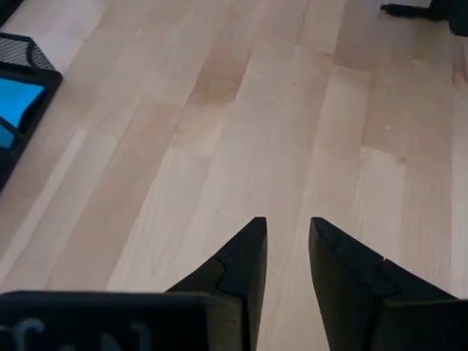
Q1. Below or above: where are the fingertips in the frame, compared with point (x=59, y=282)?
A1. In the frame, the fingertips are above point (x=59, y=282).

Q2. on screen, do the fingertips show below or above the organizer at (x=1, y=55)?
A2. The fingertips appear below the organizer at (x=1, y=55) in the image.

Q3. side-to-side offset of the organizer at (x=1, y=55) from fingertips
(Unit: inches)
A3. 10.5in left, approximately.

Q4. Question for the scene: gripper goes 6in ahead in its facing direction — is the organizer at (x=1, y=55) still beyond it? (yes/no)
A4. Yes.

